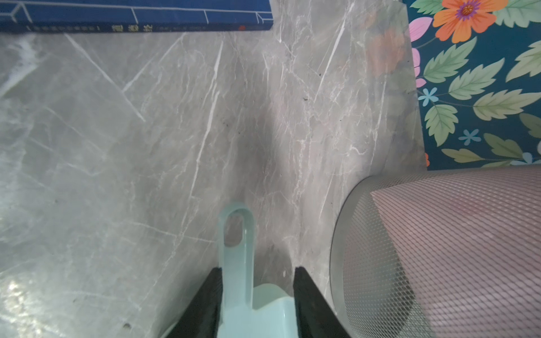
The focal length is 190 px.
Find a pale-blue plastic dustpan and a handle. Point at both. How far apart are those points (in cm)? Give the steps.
Pale-blue plastic dustpan: at (258, 311), depth ~ 16.0 cm
Handle: at (235, 257), depth ~ 16.1 cm
Gap across the image ~ 4.7 cm
Depth gap = 16.1 - 16.0 = 0.1 cm
Distance = sqrt(gap across the image**2 + depth gap**2) = sqrt(4.7**2 + 0.1**2) = 4.7 cm
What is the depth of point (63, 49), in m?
0.11
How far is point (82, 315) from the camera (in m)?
0.11
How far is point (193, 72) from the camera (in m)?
0.15
